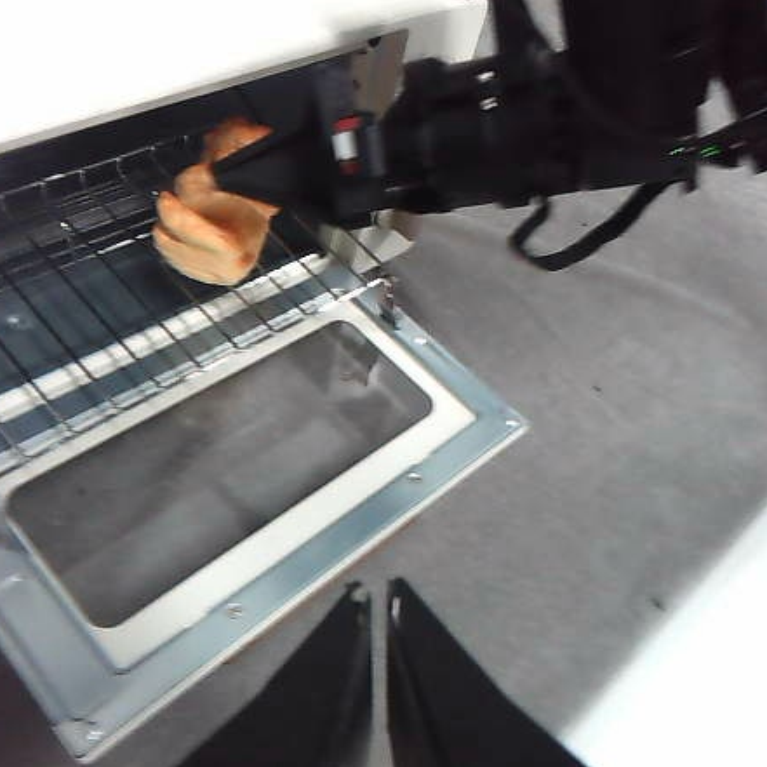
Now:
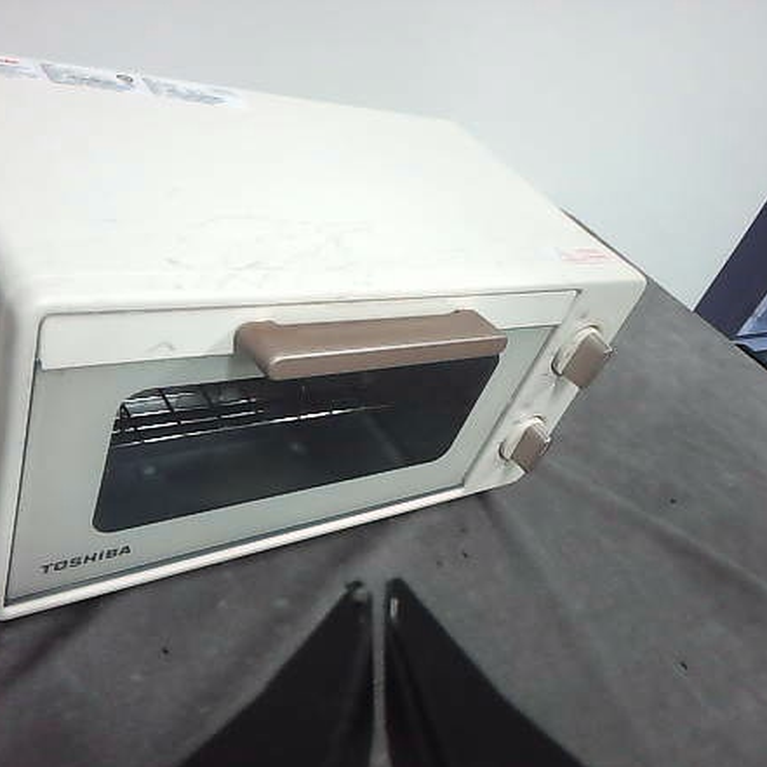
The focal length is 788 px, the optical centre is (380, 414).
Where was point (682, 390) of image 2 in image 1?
hidden
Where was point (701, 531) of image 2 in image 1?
[613, 249]
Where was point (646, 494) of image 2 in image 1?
[554, 224]
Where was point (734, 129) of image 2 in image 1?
out of view
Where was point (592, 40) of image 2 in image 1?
out of view
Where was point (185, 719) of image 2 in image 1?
[113, 555]
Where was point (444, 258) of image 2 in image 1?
[235, 30]
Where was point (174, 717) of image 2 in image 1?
[102, 556]
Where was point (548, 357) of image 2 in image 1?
hidden
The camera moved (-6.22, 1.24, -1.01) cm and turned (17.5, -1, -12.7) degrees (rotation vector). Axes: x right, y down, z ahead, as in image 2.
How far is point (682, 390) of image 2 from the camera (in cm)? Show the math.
In image 1: hidden, so can't triangulate
Depth by eye ≈ 86.3 cm
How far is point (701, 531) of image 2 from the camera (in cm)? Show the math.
In image 1: (613, 249)
Lens distortion: small
Without the rotation = (613, 249) rotated by (-17.5, 1, 12.7) degrees = (630, 547)
Parallax in x = 630 - 701 = -71 px
Pixels from centre = 630 - 380 = 250 px
Depth = (focal length * move right - pixels from centre * move ahead) / parallax = (788 * (-6.22) - 250 * (-1.01)) / (-71) = (-4901.36 - (-252.5)) / (-71) = -4648.86 / (-71) = 65.5 cm
